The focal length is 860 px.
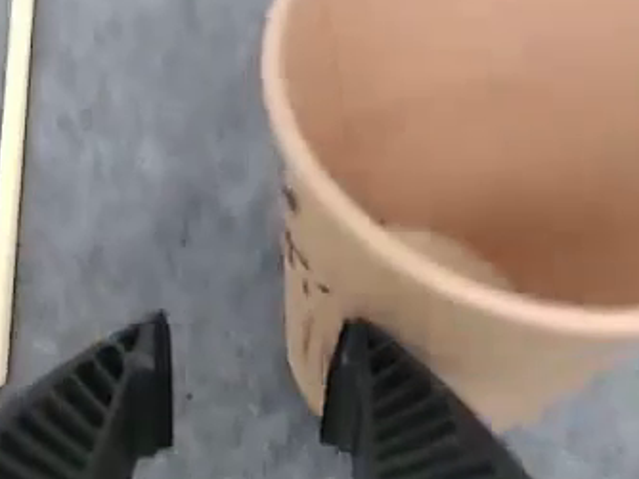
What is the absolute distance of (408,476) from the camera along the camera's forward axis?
10.0 centimetres

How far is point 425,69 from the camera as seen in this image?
0.490 ft

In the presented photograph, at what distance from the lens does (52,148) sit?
210mm

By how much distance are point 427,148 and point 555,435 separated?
6.8cm

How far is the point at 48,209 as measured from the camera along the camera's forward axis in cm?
20.3

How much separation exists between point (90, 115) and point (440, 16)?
0.109m

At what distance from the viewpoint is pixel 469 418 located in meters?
0.109

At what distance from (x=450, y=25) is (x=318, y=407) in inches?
3.28

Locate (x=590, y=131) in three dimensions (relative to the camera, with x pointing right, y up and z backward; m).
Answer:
(0.044, 0.018, -0.146)

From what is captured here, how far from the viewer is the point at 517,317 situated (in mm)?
106

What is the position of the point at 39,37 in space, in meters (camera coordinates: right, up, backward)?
(-0.075, 0.054, -0.223)

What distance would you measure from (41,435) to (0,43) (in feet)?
0.494

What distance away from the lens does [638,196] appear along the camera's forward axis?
0.461 ft

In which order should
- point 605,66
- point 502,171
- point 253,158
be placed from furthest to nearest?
point 253,158, point 502,171, point 605,66

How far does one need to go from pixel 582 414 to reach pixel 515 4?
0.096 metres

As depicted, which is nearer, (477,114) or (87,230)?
(477,114)

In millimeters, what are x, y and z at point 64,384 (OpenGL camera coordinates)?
(-34, -19, -112)

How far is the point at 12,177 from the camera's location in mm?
203

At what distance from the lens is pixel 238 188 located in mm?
208

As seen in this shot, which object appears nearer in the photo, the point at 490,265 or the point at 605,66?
the point at 605,66

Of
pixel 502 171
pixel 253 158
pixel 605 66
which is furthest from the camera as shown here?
pixel 253 158

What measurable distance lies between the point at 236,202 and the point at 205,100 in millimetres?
30
